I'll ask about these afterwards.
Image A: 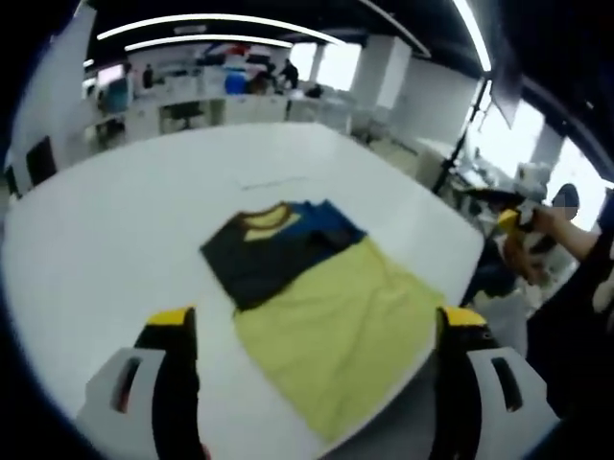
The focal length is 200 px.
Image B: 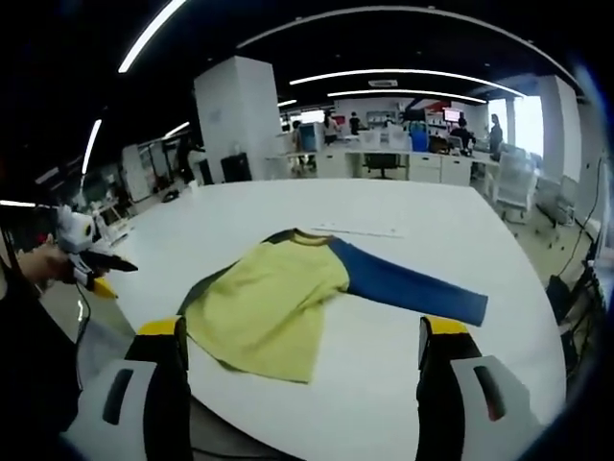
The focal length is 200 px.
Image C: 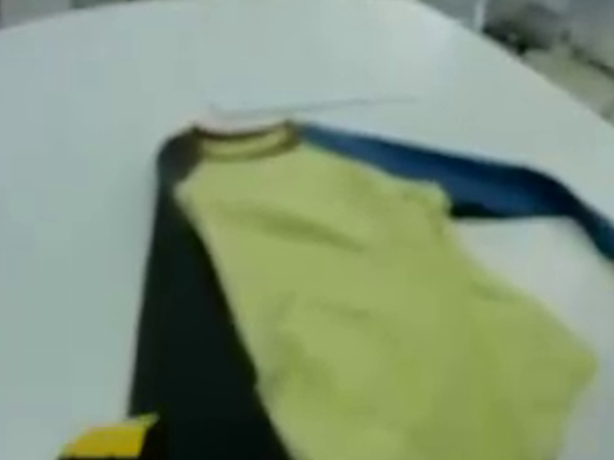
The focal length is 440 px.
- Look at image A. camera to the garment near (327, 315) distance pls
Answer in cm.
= 31
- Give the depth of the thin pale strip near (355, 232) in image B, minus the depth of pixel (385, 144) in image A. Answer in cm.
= -370
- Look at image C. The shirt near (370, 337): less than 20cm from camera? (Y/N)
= N
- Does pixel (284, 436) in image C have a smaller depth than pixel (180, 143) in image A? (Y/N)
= Y
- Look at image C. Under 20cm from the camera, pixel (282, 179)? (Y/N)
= N
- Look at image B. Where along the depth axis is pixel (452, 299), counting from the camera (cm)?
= 31
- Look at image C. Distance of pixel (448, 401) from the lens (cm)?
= 28
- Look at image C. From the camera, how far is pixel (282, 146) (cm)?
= 47
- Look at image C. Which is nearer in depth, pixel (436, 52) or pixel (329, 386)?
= pixel (329, 386)
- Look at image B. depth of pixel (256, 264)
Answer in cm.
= 51
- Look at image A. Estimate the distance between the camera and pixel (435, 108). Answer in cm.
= 361
